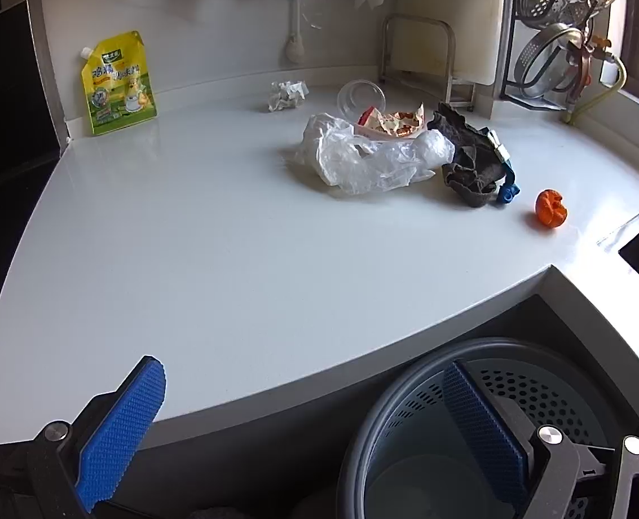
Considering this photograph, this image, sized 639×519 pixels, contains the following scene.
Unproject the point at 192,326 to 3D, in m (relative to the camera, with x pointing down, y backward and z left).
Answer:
(0.043, -0.211, 0.082)

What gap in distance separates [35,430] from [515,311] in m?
0.41

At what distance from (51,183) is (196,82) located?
33.2 centimetres

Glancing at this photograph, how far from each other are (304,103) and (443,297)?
462mm

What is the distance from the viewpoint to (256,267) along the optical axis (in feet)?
0.83

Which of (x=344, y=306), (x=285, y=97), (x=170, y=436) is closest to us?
(x=170, y=436)

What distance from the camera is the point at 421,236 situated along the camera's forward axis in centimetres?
28.3

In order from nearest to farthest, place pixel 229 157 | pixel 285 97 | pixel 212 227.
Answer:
pixel 212 227 < pixel 229 157 < pixel 285 97

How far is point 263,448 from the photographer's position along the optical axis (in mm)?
248

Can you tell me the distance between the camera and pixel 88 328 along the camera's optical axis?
20.3 centimetres

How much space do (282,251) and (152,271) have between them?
0.10 metres

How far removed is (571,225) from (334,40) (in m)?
0.57

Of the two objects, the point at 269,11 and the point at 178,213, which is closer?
the point at 178,213

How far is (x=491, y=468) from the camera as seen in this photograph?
0.234ft

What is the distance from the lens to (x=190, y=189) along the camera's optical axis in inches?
13.34

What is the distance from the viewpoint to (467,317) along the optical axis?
23.5cm

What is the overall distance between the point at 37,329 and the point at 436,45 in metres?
0.69

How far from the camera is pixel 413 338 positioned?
214 mm

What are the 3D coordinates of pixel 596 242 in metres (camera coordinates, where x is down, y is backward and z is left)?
(-0.019, -0.287, -0.303)

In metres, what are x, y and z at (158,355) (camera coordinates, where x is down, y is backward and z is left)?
(0.059, -0.192, 0.100)

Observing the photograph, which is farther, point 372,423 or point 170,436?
point 372,423

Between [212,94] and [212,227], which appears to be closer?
[212,227]

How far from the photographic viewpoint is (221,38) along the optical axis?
1.740 feet
